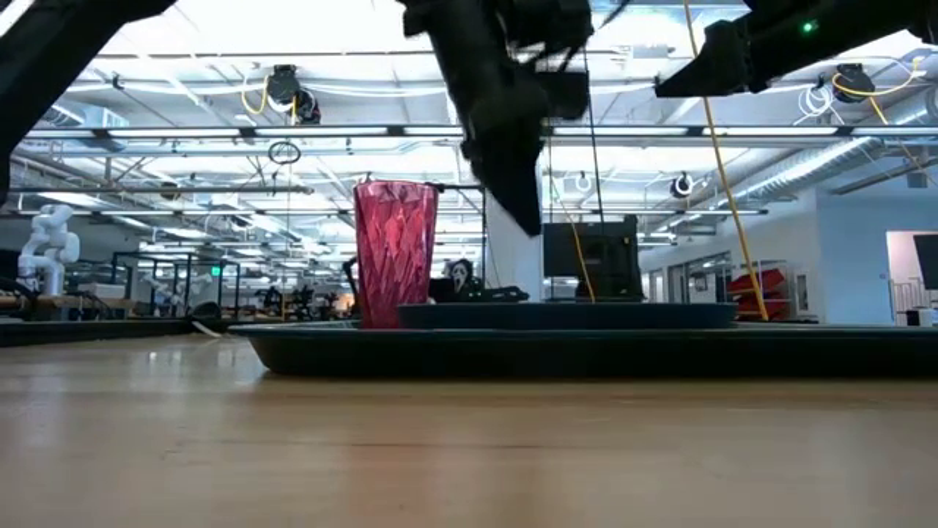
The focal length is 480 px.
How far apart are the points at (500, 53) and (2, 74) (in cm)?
38.8
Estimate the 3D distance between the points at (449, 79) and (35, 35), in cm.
32.4
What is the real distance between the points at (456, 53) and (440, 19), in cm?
3.2
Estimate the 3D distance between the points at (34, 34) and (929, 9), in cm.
67.4
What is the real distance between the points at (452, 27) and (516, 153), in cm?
11.5
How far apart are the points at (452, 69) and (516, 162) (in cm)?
9.3
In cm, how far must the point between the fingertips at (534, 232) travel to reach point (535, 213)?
2.0
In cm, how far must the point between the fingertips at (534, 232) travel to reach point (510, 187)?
4.5
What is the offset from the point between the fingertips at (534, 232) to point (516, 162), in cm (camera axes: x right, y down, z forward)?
-1.7, -5.6, -1.8
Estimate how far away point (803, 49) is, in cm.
40.2
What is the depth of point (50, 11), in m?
0.377
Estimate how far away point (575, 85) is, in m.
0.384
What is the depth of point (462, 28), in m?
0.384
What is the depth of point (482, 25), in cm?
38.7
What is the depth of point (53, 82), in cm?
39.8
